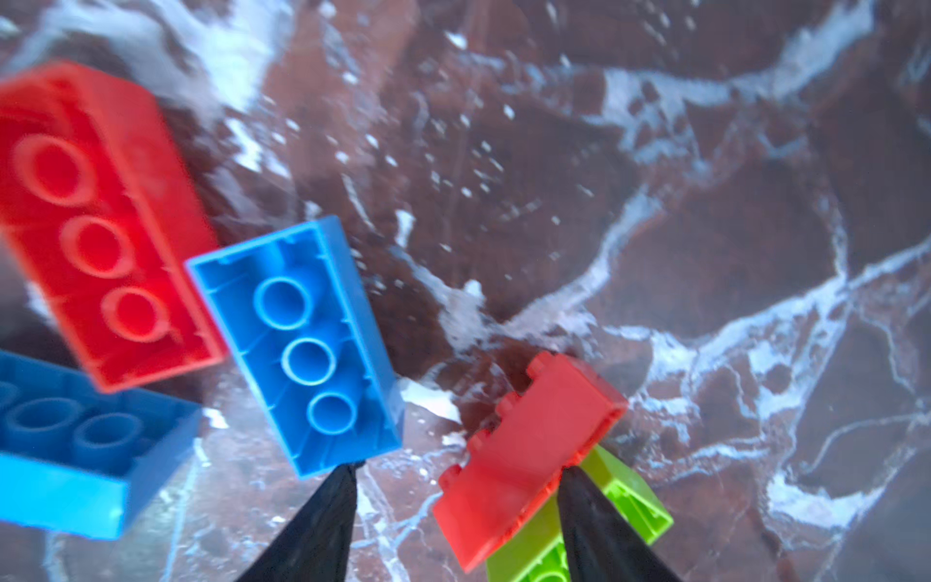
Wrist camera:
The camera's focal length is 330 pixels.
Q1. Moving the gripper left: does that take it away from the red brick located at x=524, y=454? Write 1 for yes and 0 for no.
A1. 1

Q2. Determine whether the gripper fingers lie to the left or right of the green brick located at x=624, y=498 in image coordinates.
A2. left

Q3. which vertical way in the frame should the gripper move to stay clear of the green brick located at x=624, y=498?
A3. up

